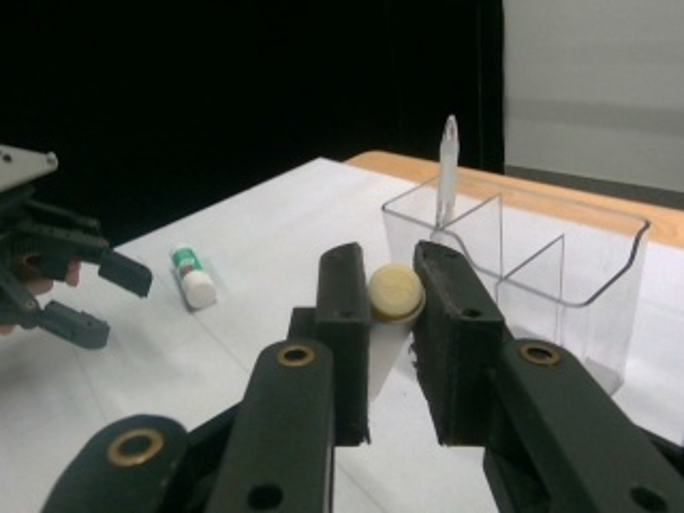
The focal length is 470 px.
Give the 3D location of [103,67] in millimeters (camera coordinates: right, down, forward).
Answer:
(-481, -383, 939)

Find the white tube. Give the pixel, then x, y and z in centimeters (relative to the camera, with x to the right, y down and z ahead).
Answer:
(394,293), at (1.0, 0.7, 9.1)

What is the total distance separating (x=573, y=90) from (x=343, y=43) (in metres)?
0.89

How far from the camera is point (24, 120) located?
34.46 inches

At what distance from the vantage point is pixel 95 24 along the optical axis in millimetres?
909

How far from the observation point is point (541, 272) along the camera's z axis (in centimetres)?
24.7

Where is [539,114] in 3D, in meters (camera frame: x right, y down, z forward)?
(0.766, -0.551, 1.783)

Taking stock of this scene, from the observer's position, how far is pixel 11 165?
289mm

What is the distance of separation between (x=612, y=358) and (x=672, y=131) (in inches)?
63.31

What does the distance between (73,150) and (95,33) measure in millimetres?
234

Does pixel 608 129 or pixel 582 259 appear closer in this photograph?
pixel 582 259

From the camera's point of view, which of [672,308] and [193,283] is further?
[193,283]

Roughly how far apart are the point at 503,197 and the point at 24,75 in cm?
94.5

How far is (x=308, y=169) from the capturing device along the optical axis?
0.66m

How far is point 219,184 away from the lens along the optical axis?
1178mm

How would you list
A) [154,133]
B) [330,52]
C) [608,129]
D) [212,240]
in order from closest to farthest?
[212,240], [154,133], [330,52], [608,129]

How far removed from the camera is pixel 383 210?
0.896 feet

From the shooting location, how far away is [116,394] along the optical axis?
33.5 cm
